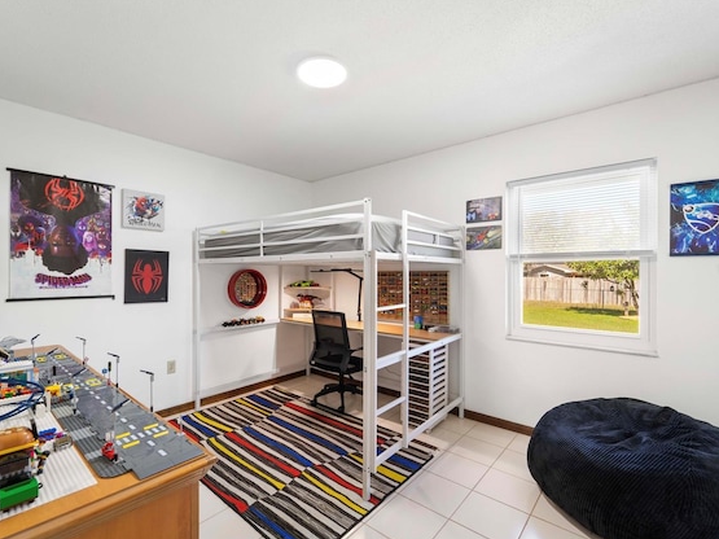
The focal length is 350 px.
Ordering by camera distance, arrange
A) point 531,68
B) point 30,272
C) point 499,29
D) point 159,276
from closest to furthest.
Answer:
point 499,29
point 531,68
point 30,272
point 159,276

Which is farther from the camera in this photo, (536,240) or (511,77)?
(536,240)

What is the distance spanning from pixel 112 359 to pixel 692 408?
4.25 metres

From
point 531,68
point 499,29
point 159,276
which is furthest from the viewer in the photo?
point 159,276

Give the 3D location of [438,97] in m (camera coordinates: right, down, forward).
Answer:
(0.54, -1.18, 2.39)

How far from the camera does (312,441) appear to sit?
2.74 meters

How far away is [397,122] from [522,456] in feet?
8.92

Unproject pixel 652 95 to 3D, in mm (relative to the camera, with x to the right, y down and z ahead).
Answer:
(1986, -1187, 2405)

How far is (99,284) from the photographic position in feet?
9.04

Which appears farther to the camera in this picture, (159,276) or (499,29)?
(159,276)

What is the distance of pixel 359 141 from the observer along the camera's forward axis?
319 cm

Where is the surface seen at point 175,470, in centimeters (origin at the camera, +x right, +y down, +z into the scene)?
(-51, 56, 95)

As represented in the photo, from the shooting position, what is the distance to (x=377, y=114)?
264 centimetres

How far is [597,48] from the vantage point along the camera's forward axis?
189 centimetres

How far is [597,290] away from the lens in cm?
274

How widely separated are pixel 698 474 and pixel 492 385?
1498 mm

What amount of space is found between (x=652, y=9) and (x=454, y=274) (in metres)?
2.18

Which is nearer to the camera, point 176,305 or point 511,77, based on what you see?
point 511,77

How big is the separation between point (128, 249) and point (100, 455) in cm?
239

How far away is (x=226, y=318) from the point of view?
3.61m

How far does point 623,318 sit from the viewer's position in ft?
8.59

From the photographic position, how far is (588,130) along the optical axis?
2.64 meters

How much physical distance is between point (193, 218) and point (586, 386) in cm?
371
